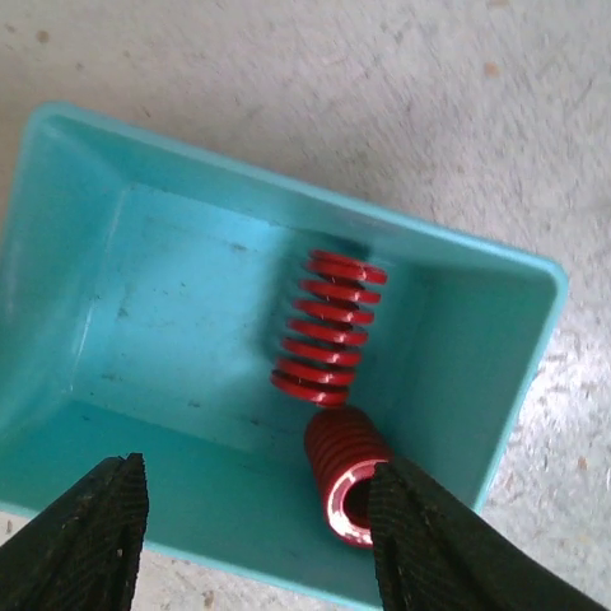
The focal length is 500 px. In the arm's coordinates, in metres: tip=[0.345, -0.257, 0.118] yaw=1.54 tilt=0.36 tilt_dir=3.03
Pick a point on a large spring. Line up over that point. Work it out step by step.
Large spring: at (329, 330)
Going straight down, the gripper lands at: (258, 373)
Offset right in the picture ≈ 0.023 m
Offset up in the picture ≈ 0.021 m
Picture right, in the arm's axes = (cos(yaw), sin(yaw)) = (cos(1.54), sin(1.54)) = (0.031, 1.000)
Picture up, in the arm's axes = (-sin(yaw), cos(yaw)) = (-1.000, 0.031)
Move = offset right × picture right + offset up × picture up = 0.023 × (0.031, 1.000) + 0.021 × (-1.000, 0.031) = (-0.020, 0.024) m
Target = tip + move = (0.345, -0.257) + (-0.020, 0.024) = (0.325, -0.233) m
Length of the move = √((-0.020)² + 0.024²) = 0.031 m
Lined up already (within 0.02 m)? 0.031 ≥ 0.02, so no
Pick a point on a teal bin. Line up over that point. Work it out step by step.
Teal bin: at (36, 317)
Going straight down, the gripper lands at: (258, 373)
Offset right in the picture ≈ -0.069 m
Offset up in the picture ≈ 0.028 m
Picture right, in the arm's axes = (cos(yaw), sin(yaw)) = (cos(1.54), sin(1.54)) = (0.031, 1.000)
Picture up, in the arm's axes = (-sin(yaw), cos(yaw)) = (-1.000, 0.031)
Move = offset right × picture right + offset up × picture up = -0.069 × (0.031, 1.000) + 0.028 × (-1.000, 0.031) = (-0.030, -0.068) m
Target = tip + move = (0.345, -0.257) + (-0.030, -0.068) = (0.315, -0.325) m
Length of the move = √((-0.030)² + (-0.068)²) = 0.074 m
Lined up already (within 0.02 m)? 0.074 ≥ 0.02, so no
